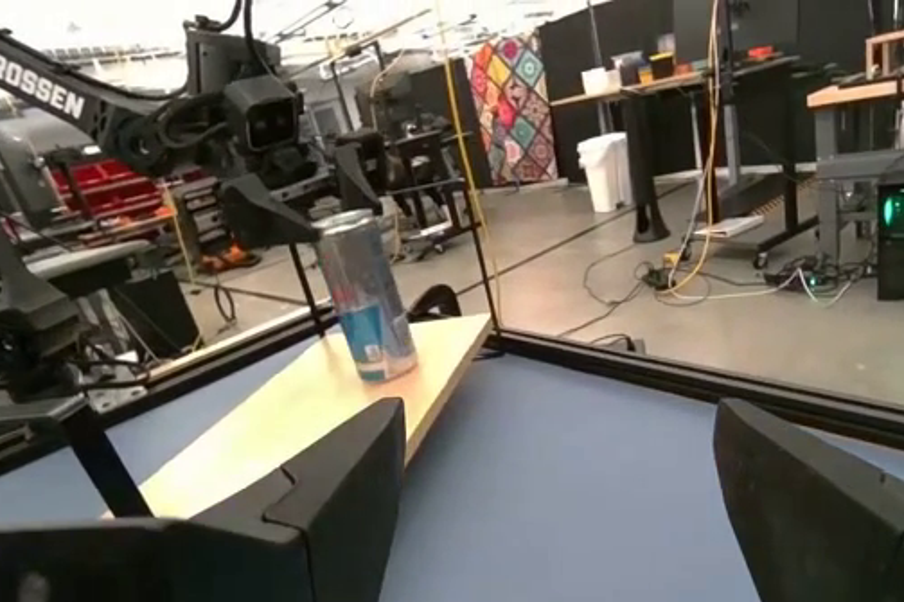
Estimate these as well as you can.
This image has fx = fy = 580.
Input: For my lab report, what is the width of the can at (367, 295)?
A: 0.110 m
B: 0.050 m
Output: B
Input: Estimate the distance that separates the can at (367, 295) and the shelf at (290, 423).
A: 0.119 m
B: 0.063 m
Output: A
Input: Where along the depth axis is the shelf at (290, 423), counting from the camera?
A: 0.457 m
B: 0.224 m
Output: A
Input: Measure longest side of the can at (367, 295).
A: 0.081 m
B: 0.414 m
C: 0.140 m
D: 0.241 m
Output: C
